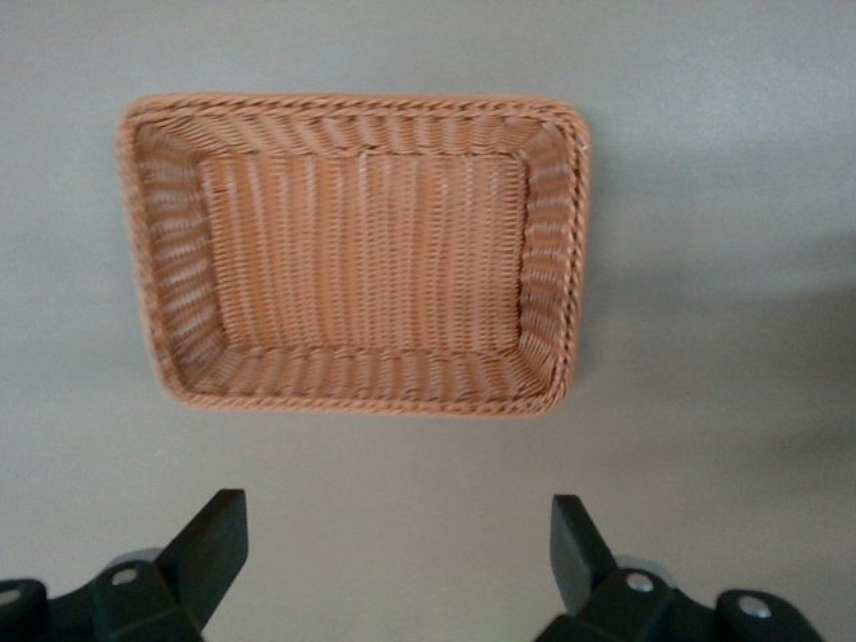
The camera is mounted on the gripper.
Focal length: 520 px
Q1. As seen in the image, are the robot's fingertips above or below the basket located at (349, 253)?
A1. below

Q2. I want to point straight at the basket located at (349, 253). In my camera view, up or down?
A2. up

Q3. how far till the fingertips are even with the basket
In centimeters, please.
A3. 29.6 centimetres

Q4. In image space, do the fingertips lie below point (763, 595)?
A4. no

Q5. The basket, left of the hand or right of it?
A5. left

